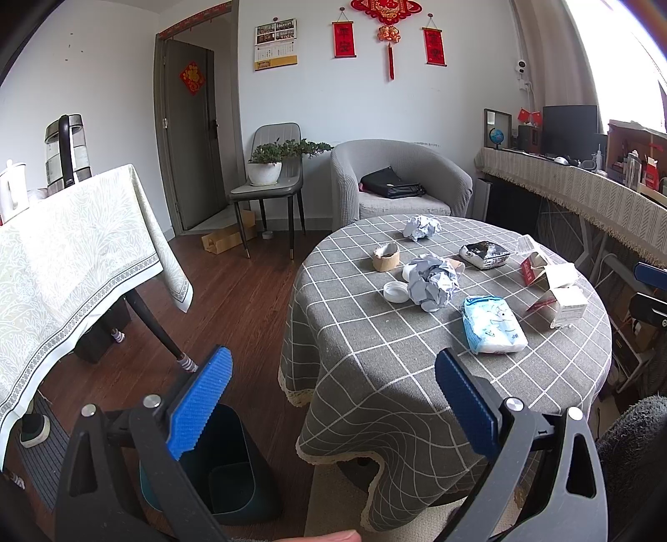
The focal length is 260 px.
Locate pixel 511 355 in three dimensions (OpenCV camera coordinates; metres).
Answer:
(0.170, 0.075, 0.189)

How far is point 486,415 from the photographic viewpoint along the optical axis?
0.062 meters

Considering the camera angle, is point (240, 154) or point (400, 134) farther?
point (240, 154)

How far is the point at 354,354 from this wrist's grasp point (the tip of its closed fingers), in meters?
0.091

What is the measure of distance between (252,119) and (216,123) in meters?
1.228

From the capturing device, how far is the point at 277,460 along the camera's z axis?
1.771 feet

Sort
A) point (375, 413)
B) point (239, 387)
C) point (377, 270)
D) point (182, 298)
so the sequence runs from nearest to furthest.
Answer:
point (375, 413) < point (377, 270) < point (182, 298) < point (239, 387)

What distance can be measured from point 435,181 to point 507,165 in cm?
49.5

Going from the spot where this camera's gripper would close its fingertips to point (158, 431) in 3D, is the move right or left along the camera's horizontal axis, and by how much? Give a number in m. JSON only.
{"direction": "left", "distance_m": 0.049}

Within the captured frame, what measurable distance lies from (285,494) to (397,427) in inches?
18.94

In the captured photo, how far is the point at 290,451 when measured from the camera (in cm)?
56.6

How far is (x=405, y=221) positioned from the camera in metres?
0.505

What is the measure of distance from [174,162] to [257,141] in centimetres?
102.0

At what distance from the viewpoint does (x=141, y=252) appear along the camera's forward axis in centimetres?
48.3

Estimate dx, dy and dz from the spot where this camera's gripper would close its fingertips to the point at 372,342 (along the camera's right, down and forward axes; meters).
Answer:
(0.038, 0.025, 0.094)

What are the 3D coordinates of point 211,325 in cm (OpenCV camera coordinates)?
(-52.7, 21.6, 102.8)

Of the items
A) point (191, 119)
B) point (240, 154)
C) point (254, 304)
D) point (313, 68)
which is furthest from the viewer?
point (191, 119)

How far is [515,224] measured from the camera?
1.411m

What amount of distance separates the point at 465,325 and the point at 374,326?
9.1 centimetres

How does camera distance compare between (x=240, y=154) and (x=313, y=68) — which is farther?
(x=240, y=154)

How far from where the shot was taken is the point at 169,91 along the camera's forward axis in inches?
60.55

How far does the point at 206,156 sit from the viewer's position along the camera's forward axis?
7.662 ft

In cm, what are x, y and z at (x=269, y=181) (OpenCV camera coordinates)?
(-38.2, -58.0, 146.6)

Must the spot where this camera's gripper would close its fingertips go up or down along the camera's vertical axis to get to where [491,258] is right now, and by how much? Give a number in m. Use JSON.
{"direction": "up", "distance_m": 0.060}

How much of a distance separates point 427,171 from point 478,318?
1.364m

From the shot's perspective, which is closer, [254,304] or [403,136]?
[254,304]

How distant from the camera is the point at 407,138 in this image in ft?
4.967
